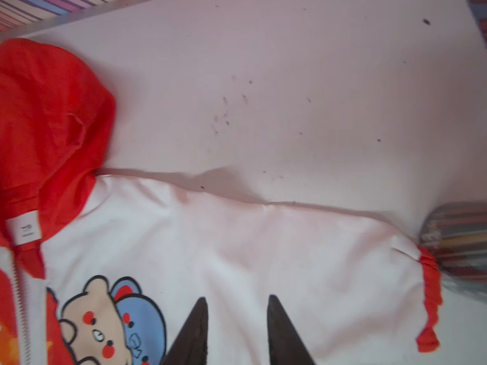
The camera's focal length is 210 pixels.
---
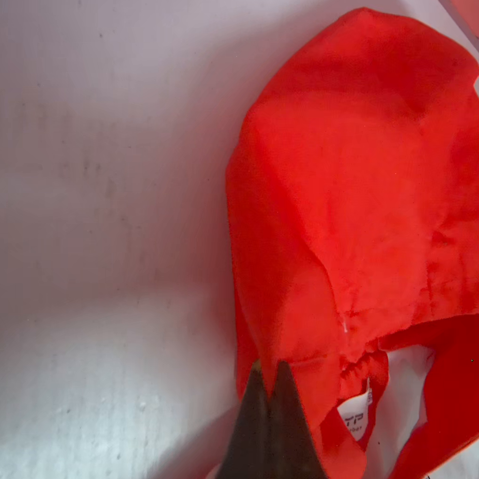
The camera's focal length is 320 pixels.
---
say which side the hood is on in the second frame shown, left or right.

Right.

